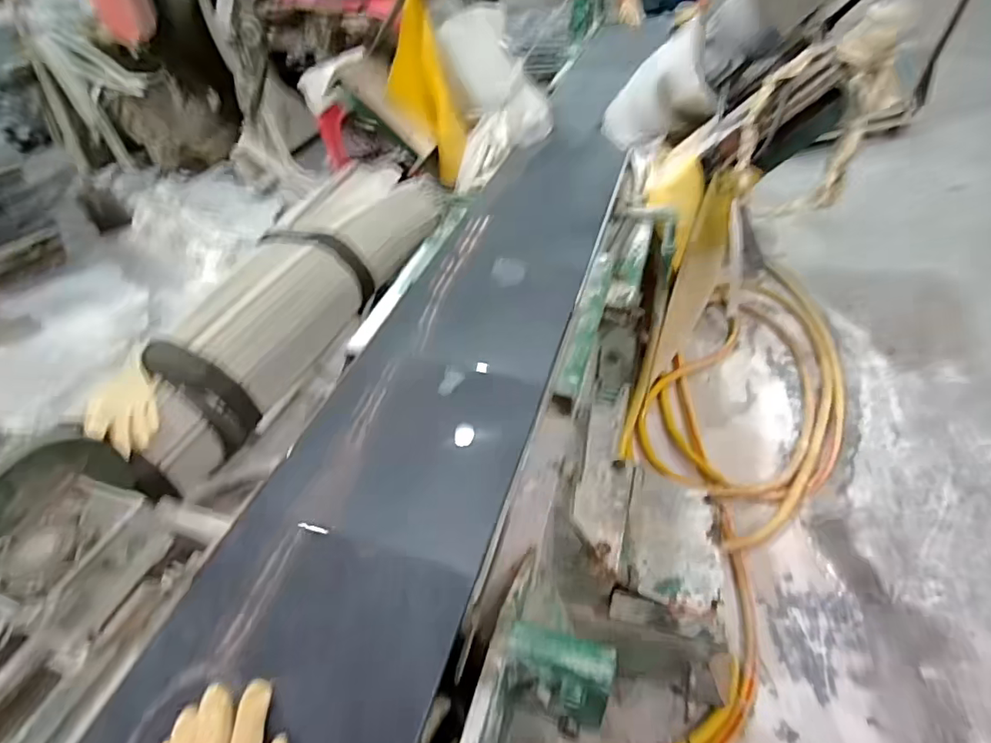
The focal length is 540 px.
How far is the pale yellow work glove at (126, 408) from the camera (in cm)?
95.2
